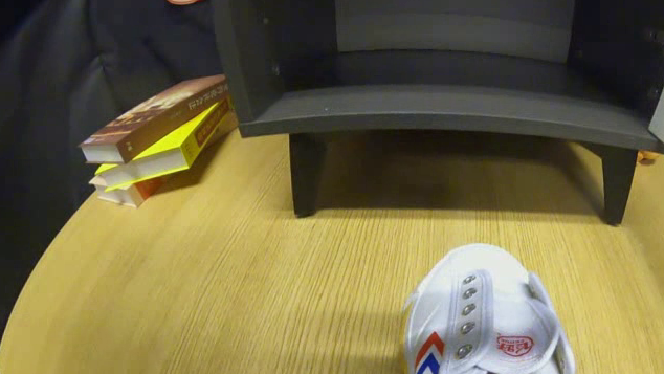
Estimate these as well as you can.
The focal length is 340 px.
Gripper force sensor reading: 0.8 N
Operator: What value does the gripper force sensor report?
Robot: 0.8 N
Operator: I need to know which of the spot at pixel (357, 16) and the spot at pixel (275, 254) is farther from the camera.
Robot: spot at pixel (357, 16)
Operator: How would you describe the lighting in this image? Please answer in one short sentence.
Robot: The tabletop is brightly lit, while the dark furniture casts a shadow beneath itself.
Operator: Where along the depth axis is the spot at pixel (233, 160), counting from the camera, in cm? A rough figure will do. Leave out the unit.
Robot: 49
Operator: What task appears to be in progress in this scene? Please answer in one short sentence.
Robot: The robot appears to be preparing to place a white shoe in a dark rack.
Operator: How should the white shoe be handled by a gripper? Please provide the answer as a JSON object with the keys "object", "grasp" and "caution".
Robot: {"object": "white shoe", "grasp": "Grip it gently by the sides or the edge of the opening.", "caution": "Avoid crushing the soft upper."}
